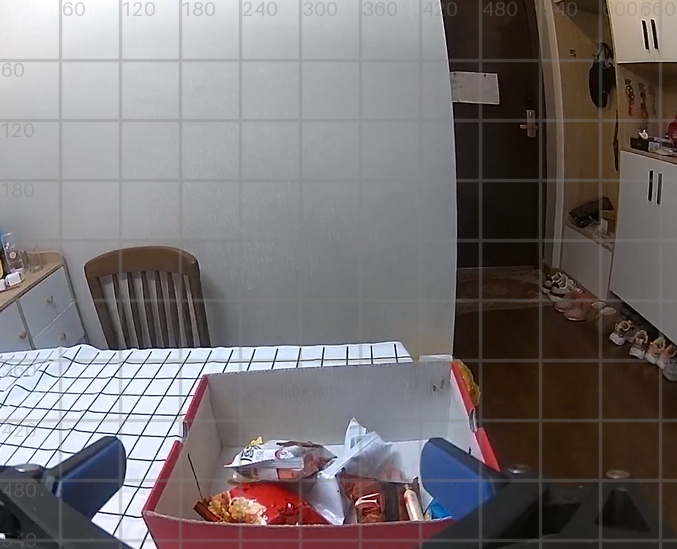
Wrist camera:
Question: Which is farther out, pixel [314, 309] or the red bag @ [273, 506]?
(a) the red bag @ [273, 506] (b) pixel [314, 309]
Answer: b

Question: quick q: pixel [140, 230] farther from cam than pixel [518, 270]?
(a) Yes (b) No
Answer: b

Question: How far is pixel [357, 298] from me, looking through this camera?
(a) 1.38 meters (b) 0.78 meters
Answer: a

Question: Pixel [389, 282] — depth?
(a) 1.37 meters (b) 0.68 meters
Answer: a

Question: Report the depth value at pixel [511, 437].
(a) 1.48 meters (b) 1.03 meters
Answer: a

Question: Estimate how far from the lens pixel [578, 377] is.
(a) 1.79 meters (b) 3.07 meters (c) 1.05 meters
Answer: a

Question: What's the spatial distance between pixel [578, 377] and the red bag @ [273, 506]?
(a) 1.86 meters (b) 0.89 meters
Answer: a

